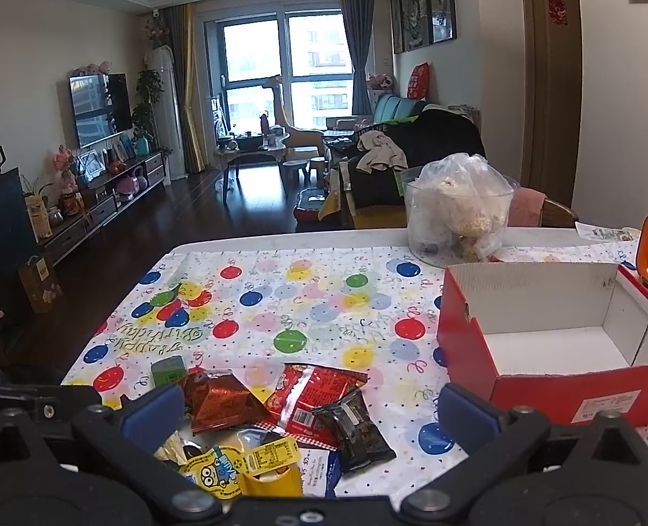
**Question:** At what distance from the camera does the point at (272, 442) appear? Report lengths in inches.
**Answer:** 14.8 in

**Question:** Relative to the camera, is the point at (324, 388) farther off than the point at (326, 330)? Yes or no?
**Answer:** No

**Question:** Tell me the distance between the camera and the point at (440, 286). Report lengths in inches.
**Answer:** 25.5 in

